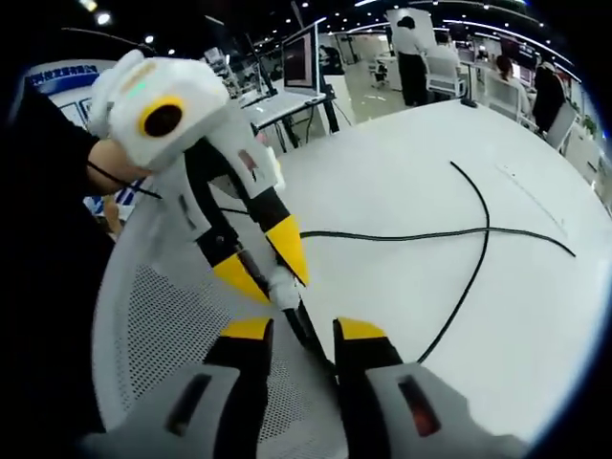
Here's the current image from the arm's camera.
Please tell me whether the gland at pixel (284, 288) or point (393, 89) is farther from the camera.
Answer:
Point (393, 89) is further away.
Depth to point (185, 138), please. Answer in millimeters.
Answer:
98 mm.
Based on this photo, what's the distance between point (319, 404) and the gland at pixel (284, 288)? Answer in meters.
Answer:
approx 0.193 m
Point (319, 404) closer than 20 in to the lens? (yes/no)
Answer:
yes
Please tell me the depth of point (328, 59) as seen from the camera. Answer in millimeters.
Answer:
Its depth is about 3472 mm.
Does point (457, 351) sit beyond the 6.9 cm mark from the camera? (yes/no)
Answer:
yes
